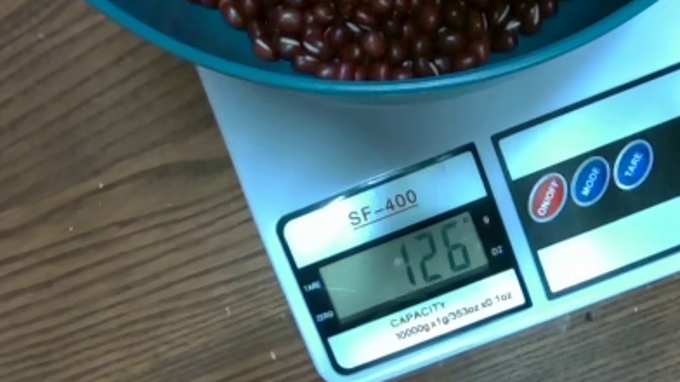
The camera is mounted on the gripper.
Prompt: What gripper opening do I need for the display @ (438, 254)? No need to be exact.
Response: 0.02 m.

